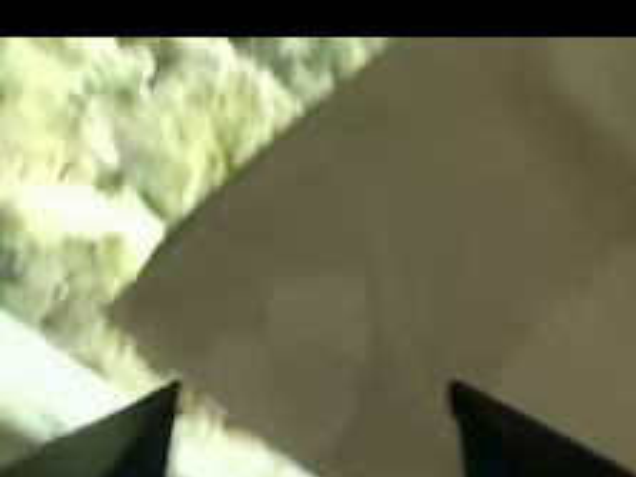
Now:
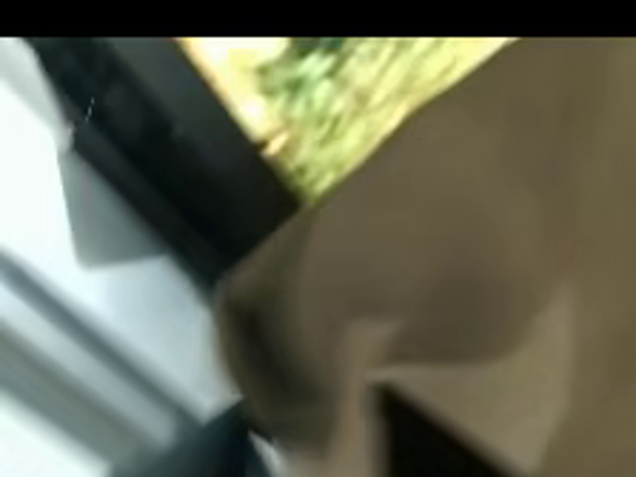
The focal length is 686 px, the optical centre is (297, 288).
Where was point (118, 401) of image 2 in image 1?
out of view
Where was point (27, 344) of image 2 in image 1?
out of view
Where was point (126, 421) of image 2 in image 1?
out of view
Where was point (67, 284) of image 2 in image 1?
out of view
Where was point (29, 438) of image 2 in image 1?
out of view
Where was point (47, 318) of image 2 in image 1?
out of view
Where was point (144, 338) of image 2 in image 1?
out of view
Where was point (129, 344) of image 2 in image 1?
out of view
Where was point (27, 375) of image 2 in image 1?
out of view
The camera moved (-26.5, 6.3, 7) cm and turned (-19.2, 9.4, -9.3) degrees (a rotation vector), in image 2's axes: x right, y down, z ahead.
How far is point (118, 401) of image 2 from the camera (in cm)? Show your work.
Same point in image 1: out of view, so can't triangulate
Depth by eye ≈ 17.9 cm
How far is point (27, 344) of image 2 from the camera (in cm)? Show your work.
Same point in image 1: out of view, so can't triangulate
Depth by eye ≈ 16.4 cm
